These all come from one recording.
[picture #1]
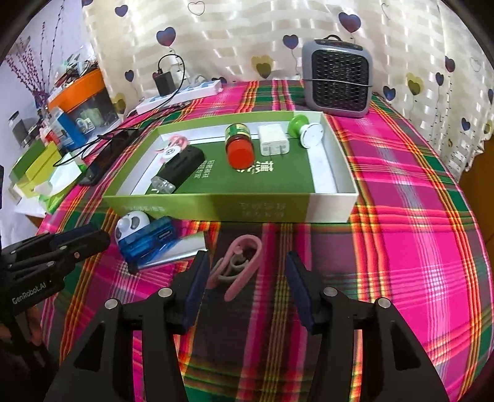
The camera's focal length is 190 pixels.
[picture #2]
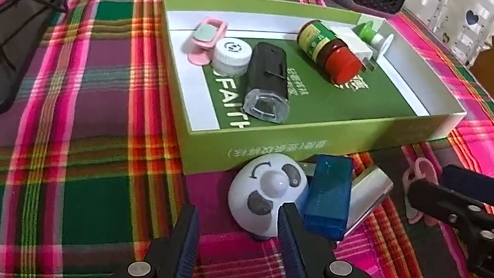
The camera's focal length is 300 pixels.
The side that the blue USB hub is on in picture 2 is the right.
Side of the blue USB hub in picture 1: left.
